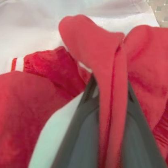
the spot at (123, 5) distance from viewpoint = 183 millimeters
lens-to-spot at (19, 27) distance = 175 millimeters
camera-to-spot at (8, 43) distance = 181 millimeters
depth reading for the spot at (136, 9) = 190 millimeters
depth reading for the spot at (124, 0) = 175 millimeters
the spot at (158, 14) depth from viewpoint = 185 millimeters
